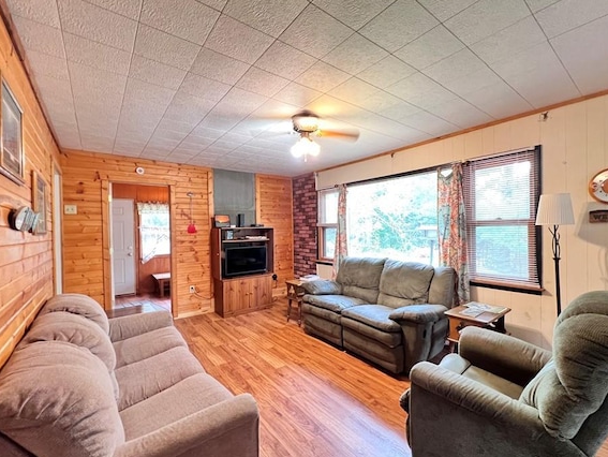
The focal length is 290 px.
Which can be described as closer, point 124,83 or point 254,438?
point 254,438

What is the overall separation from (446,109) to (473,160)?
0.80 meters

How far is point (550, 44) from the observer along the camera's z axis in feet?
5.43

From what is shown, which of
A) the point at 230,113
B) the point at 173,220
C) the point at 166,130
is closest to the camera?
the point at 230,113

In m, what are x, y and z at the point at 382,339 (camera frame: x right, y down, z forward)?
(0.76, 1.06, 2.71)

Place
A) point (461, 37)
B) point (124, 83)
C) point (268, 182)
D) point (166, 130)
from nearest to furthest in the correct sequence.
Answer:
point (461, 37) → point (124, 83) → point (166, 130) → point (268, 182)

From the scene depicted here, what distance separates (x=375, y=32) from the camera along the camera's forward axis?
5.15ft

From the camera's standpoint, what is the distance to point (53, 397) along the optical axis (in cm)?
95

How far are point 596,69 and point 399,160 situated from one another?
2.08 meters

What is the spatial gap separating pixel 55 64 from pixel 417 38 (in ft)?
7.29

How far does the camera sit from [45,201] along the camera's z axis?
2527 millimetres

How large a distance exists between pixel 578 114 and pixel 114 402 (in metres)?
3.76

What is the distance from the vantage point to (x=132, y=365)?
6.63 ft

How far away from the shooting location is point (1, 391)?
0.92 metres

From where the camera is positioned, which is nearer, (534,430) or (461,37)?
(534,430)

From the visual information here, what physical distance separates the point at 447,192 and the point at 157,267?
6141 millimetres

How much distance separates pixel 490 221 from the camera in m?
2.96

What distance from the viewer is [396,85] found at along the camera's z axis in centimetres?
214

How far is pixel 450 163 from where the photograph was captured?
3226 mm

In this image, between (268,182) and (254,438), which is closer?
(254,438)

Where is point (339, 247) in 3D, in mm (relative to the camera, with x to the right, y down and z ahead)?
(583, 303, 4604)

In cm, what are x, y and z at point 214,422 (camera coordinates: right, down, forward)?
(-37, 82, 122)

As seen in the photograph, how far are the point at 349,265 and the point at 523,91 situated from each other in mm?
2682
